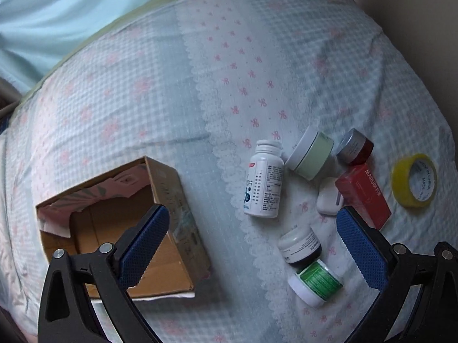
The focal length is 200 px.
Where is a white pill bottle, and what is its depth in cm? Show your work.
Location: (263, 184)
Endpoints: (259, 216), (270, 140)
Size in the image = sqrt((270 - 259)^2 + (216 - 140)^2) = 77 px
True size: about 10.8 cm
Depth = focal length * true size / size in the image = 200 * 10.8 / 77 = 28.1 cm
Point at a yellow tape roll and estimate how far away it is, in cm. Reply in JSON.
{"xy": [414, 174], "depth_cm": 28.5}
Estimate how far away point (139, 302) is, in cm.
24.6
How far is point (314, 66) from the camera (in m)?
0.344
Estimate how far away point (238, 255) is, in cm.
27.8
